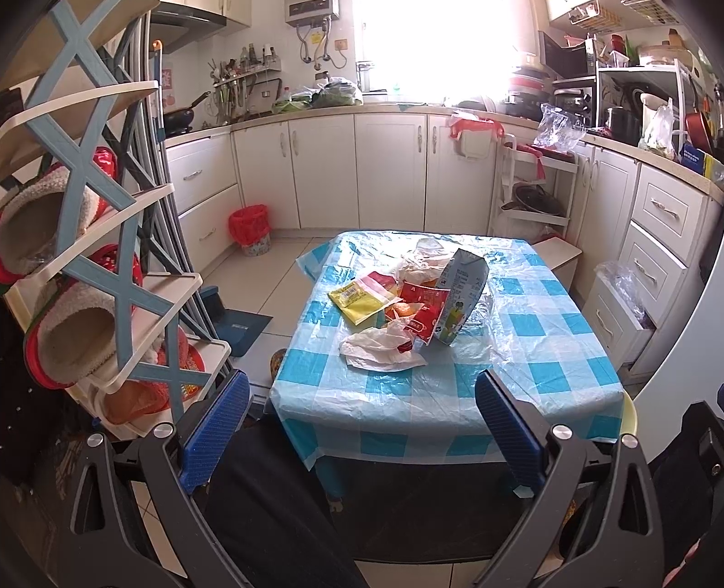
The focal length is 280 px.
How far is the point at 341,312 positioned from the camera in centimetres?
45.2

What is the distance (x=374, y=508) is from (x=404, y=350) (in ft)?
1.492

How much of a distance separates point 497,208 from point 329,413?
1.365m

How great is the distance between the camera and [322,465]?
1.417 ft

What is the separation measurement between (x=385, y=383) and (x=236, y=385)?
10.10 inches

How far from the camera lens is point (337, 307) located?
0.460 m

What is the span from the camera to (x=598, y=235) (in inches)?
33.43

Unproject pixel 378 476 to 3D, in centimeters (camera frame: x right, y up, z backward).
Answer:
(4.2, -45.1, -59.1)

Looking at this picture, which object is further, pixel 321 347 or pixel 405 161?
pixel 405 161

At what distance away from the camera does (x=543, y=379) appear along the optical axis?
30.9cm

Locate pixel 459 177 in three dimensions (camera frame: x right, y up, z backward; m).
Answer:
(0.509, 0.606, -1.320)

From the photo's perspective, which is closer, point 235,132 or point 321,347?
point 321,347

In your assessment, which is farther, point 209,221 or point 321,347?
point 209,221

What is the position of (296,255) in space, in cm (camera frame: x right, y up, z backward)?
(-37.0, 21.9, -154.3)

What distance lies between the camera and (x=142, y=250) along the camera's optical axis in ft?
1.337

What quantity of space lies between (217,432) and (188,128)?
177.4cm

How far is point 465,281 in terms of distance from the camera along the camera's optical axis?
365mm

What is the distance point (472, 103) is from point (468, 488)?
1.735 meters

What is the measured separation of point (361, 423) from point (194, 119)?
230.8 cm

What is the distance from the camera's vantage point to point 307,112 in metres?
1.248

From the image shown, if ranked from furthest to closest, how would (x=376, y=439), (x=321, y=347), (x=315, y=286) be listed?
(x=315, y=286) → (x=321, y=347) → (x=376, y=439)

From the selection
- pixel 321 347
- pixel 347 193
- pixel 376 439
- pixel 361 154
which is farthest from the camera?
pixel 347 193

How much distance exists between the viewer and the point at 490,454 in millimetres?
310
